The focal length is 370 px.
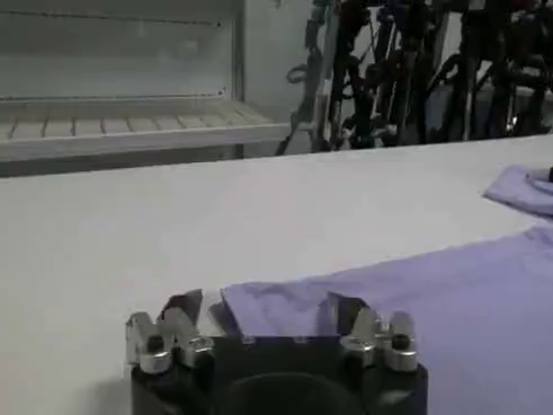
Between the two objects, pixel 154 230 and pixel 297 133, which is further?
pixel 297 133

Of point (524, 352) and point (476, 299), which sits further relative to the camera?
point (476, 299)

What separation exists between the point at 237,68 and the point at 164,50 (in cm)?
22.1

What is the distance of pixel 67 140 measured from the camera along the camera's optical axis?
0.69 m

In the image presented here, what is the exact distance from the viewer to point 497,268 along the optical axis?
0.953ft

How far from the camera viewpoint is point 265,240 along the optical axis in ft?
0.99

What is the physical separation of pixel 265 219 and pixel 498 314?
18.4 centimetres

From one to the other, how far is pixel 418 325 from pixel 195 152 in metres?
0.98

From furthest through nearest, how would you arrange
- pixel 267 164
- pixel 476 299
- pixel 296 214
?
pixel 267 164 → pixel 296 214 → pixel 476 299

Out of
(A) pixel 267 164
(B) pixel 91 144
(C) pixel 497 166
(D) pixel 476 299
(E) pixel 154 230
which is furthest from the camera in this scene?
(B) pixel 91 144

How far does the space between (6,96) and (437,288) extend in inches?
42.86

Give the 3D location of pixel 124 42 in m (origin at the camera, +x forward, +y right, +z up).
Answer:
(0.986, -0.417, 0.452)

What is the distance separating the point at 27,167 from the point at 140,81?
38.6 cm

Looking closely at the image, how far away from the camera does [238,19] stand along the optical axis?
1084mm

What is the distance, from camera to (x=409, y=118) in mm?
1419

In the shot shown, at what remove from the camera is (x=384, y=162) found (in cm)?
51.2

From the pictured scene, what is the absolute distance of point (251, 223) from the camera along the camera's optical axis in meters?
0.33

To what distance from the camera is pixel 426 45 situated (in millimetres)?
1441

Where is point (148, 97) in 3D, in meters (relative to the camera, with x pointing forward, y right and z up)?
(1.065, -0.378, 0.323)

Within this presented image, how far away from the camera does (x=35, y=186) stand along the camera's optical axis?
0.35 metres

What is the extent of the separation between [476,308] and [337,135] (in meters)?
0.92

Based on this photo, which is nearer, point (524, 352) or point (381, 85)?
point (524, 352)

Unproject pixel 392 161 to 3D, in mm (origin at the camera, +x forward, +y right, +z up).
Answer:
(515, 154, 61)
